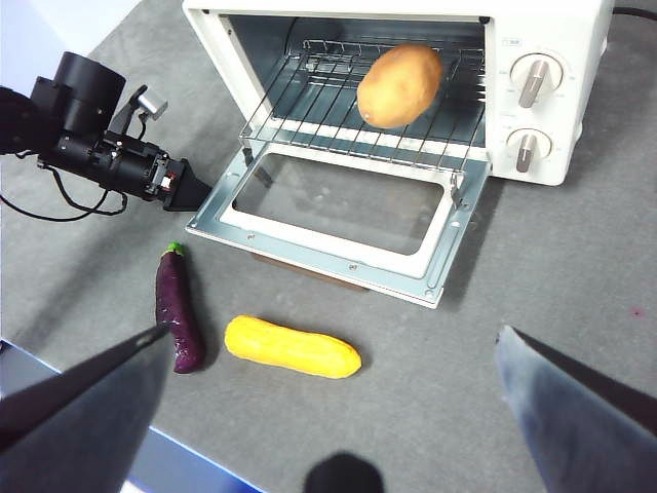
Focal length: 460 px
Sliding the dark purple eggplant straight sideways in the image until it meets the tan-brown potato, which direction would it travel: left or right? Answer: Right.
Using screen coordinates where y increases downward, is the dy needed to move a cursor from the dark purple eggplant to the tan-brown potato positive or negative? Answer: Negative.
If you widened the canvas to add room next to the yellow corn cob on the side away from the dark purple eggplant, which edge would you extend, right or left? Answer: Right.
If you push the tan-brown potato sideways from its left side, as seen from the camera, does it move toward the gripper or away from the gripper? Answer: Away from the gripper.
